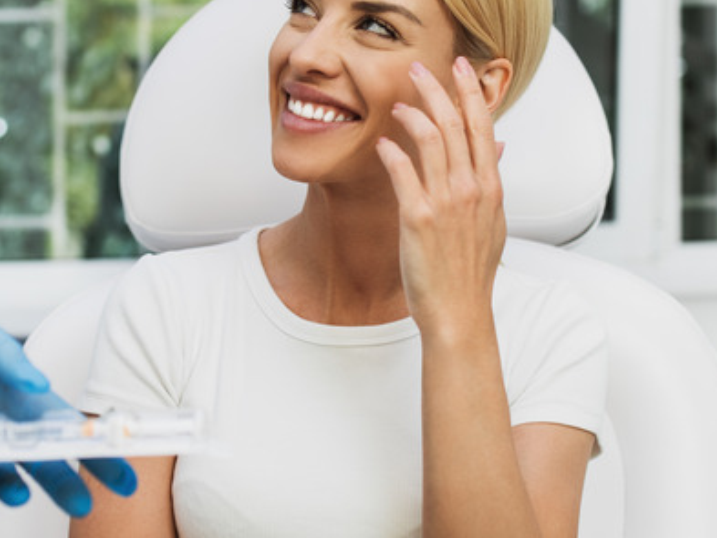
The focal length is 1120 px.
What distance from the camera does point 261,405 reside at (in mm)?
1013

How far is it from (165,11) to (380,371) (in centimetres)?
128

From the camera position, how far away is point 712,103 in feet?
7.48

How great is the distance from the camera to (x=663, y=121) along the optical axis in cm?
209

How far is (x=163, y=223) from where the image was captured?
119 cm

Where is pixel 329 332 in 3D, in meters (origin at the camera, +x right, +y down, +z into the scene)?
(-0.03, 0.06, 1.04)

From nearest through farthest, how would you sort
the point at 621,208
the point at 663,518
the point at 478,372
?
the point at 478,372 < the point at 663,518 < the point at 621,208

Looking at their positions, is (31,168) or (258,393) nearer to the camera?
(258,393)

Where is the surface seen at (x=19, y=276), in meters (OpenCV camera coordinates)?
(-0.62, 0.01, 2.01)

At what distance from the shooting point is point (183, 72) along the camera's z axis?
3.85 ft

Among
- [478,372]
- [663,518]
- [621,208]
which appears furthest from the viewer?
[621,208]

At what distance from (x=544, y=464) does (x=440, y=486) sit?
134mm

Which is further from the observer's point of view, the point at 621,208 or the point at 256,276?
the point at 621,208

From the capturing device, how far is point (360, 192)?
3.53 feet

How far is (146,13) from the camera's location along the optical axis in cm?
210

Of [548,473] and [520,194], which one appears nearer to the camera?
[548,473]

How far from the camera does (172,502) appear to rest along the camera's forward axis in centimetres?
100

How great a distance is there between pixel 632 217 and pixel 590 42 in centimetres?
37

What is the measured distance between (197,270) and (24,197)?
116 cm

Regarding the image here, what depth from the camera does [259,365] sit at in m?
1.04

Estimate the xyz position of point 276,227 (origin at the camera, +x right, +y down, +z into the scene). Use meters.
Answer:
(-0.08, -0.04, 1.15)

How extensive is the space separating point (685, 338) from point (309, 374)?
38 cm

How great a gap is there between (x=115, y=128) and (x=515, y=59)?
3.96 feet
